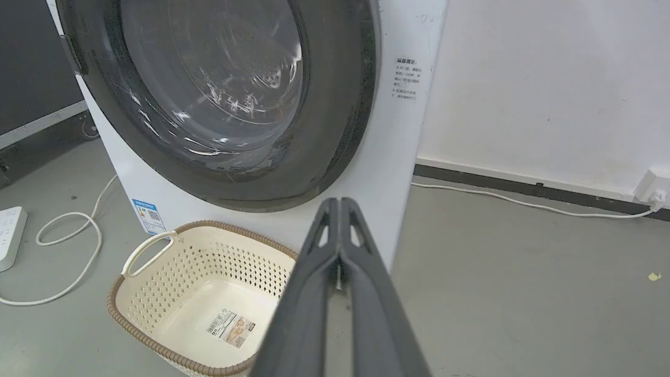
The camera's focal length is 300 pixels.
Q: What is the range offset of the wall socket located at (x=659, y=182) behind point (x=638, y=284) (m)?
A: About 0.10m further away.
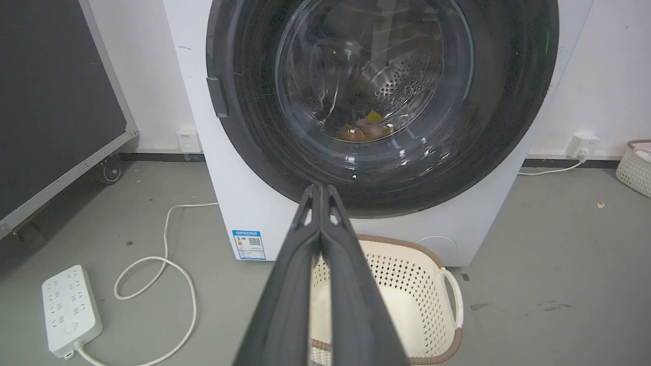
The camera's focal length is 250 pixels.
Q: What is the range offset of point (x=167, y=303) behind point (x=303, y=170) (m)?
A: About 0.14m further away.
